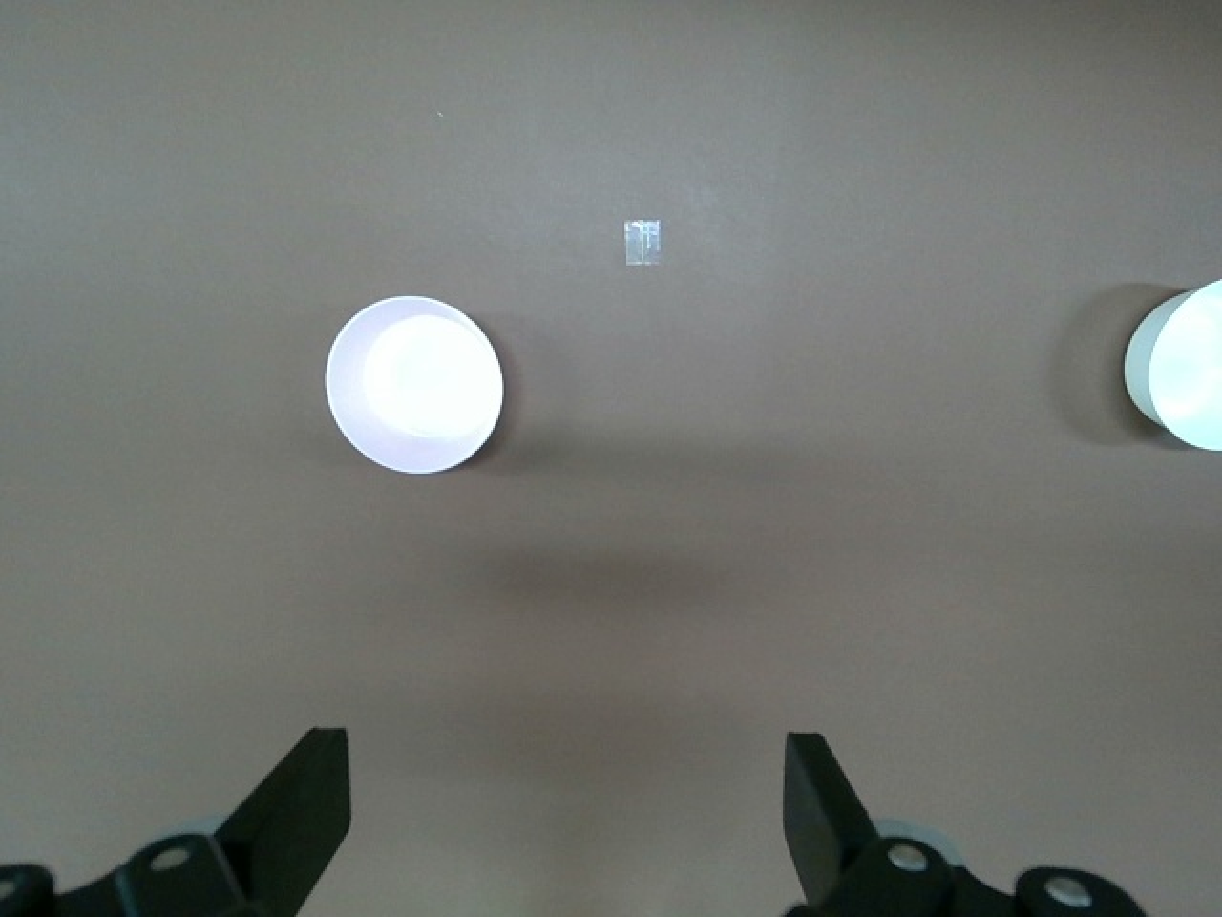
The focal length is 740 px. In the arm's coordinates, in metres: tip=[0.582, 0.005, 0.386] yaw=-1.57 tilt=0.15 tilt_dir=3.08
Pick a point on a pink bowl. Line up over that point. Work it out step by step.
Pink bowl: at (415, 384)
Going straight down, the gripper lands at: (607, 424)
Offset right in the picture ≈ -0.140 m
Offset up in the picture ≈ 0.032 m
Picture right, in the arm's axes = (cos(yaw), sin(yaw)) = (cos(-1.57), sin(-1.57)) = (0.001, -1.000)
Picture up, in the arm's axes = (-sin(yaw), cos(yaw)) = (1.000, 0.001)
Move = offset right × picture right + offset up × picture up = -0.140 × (0.001, -1.000) + 0.032 × (1.000, 0.001) = (0.032, 0.140) m
Goal = tip + move = (0.582, 0.005) + (0.032, 0.140) = (0.614, 0.145) m
Distance to move = √(0.032² + 0.140²) = 0.144 m
Lined up already (within 0.02 m)? 0.144 ≥ 0.02, so no
